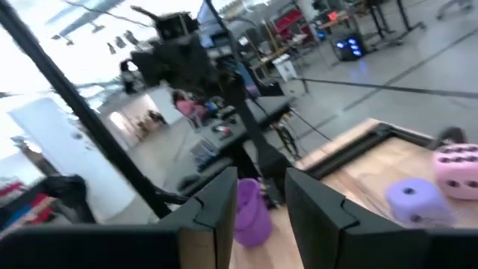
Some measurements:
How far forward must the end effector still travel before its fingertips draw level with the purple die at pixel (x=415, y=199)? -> About 10.3 inches.
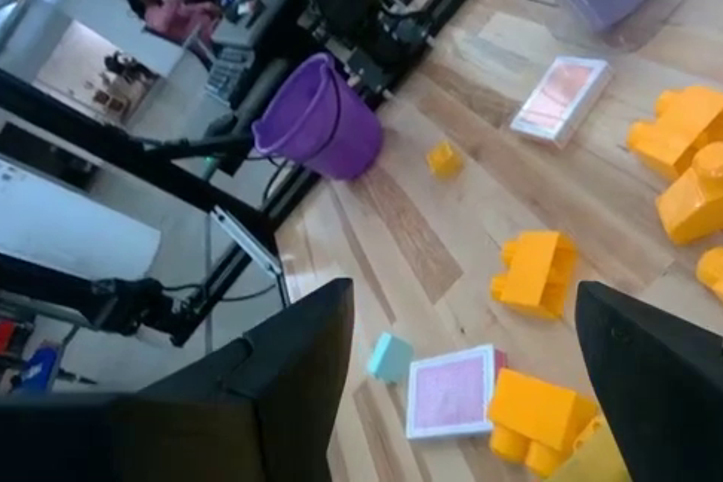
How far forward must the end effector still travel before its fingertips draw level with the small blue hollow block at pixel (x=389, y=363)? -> About 11.3 inches.
